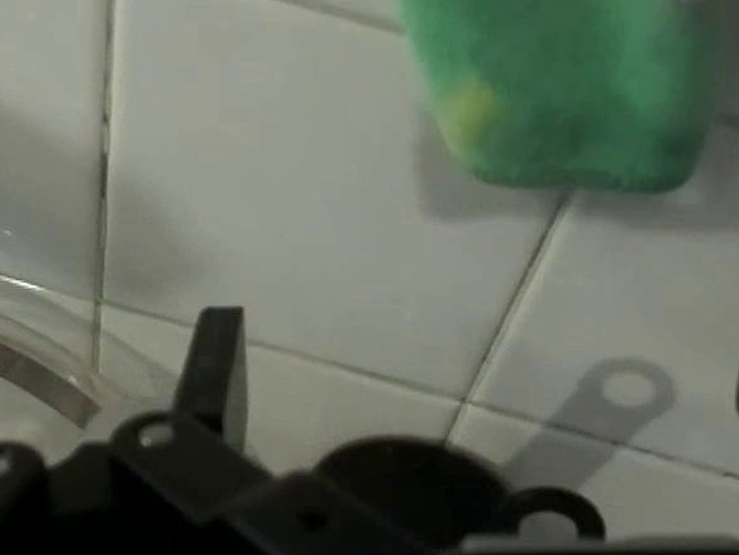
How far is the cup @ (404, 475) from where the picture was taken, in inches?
Around 11.4 inches

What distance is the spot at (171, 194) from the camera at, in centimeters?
Around 23.7 centimeters

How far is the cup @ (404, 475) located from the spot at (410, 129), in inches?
Around 4.8 inches

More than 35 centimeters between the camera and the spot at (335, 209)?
Nope

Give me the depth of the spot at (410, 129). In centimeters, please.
Around 21.1 centimeters

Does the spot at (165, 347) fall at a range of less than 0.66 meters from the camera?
Yep

